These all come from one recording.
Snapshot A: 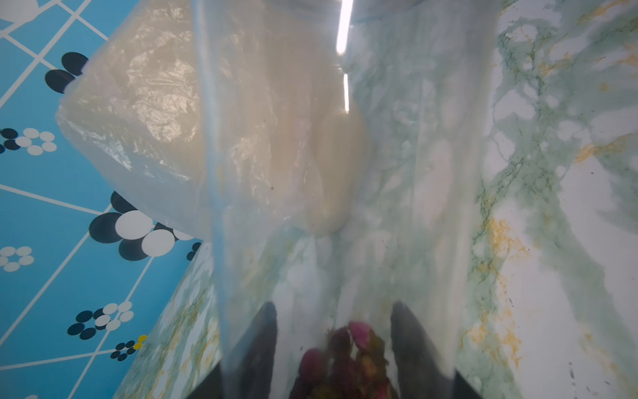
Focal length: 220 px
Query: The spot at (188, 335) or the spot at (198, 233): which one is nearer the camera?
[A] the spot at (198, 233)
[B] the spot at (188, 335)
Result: A
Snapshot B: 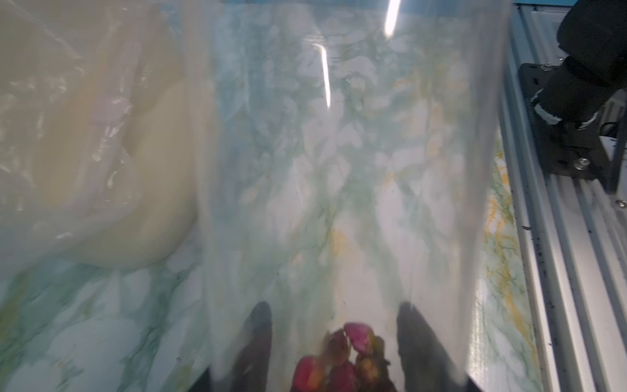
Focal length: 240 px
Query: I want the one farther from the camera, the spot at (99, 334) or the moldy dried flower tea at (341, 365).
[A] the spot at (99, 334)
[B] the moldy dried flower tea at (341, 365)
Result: A
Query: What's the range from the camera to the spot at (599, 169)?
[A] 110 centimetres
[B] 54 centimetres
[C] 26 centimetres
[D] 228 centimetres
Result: C
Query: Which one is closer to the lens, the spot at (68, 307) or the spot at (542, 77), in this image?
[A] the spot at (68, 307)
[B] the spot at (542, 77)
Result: A
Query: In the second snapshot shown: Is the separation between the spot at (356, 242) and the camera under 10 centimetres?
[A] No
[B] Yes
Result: A
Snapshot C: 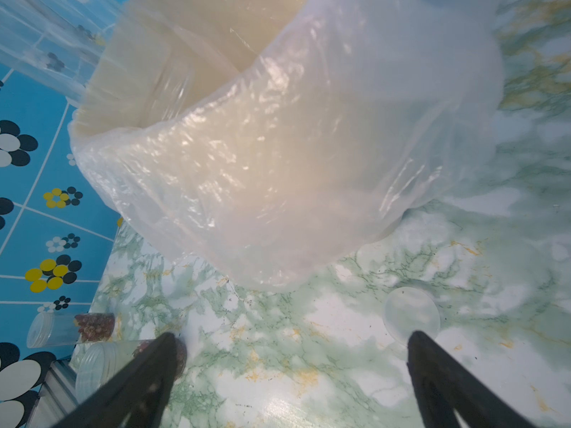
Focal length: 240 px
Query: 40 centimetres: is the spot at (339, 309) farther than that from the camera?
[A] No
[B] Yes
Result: A
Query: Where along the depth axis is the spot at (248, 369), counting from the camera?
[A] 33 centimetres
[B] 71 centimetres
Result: A
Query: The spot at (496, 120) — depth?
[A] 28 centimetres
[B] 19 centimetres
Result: A
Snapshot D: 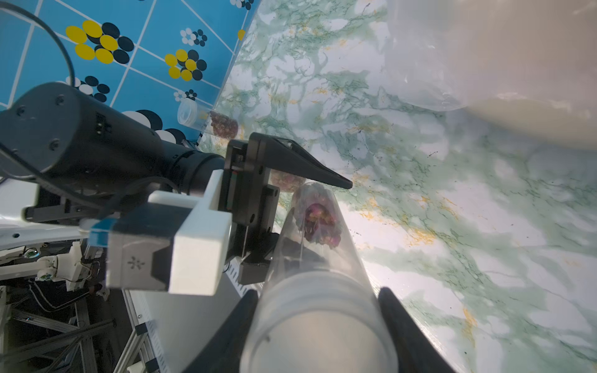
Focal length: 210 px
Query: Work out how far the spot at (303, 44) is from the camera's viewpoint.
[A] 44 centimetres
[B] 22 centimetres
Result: A
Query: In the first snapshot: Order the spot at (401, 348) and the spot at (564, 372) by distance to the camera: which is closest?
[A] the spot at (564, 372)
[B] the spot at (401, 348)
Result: B
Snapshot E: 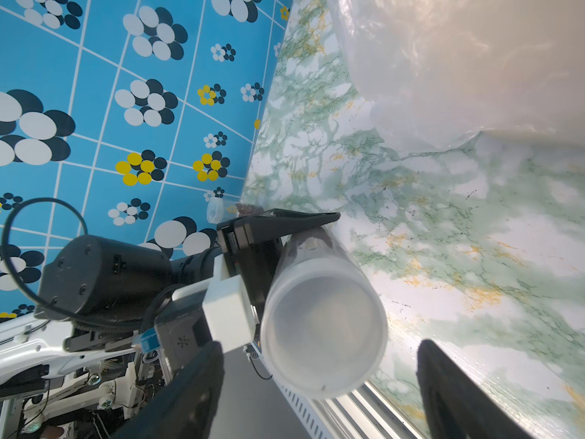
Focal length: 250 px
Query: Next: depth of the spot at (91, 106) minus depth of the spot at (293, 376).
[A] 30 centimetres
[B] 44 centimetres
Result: B
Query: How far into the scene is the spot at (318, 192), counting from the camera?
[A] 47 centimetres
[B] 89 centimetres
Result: A
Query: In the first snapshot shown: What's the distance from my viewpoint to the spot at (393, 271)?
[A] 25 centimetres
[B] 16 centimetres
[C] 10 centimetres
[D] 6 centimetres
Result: A
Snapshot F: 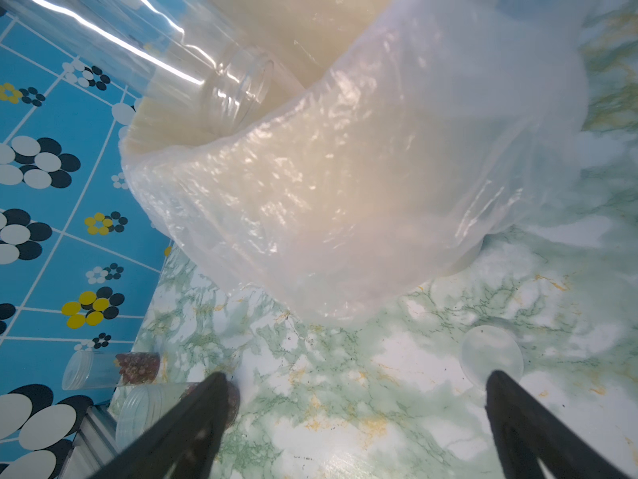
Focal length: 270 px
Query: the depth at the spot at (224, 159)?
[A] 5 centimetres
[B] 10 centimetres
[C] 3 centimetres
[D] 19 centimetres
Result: B
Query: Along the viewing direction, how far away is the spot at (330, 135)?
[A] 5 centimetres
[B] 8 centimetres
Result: B
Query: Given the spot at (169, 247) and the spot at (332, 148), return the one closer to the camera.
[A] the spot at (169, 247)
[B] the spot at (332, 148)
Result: B
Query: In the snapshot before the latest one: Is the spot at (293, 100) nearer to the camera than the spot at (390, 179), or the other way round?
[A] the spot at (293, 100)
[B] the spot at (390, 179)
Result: B
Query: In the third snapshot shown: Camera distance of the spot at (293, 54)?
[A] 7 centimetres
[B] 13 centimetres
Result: A
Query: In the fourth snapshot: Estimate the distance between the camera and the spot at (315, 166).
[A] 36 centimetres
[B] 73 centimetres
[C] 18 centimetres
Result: C
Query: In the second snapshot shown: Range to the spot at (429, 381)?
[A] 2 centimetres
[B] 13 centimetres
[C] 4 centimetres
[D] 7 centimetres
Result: D
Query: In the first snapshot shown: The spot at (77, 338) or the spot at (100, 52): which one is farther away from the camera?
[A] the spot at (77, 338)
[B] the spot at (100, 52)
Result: A
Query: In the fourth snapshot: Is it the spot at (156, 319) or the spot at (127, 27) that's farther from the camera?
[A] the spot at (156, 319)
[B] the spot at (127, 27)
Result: A
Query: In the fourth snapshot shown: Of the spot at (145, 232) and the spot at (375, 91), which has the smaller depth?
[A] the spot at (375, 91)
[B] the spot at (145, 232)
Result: B
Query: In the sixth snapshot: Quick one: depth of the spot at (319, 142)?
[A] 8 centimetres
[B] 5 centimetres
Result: A
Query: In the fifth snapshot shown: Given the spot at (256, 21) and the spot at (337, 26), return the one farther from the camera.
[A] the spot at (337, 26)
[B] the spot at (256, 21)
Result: B
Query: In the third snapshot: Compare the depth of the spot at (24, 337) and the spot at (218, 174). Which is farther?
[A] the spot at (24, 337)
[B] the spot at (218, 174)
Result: A
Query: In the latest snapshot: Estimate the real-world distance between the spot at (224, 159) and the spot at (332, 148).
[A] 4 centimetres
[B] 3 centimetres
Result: A
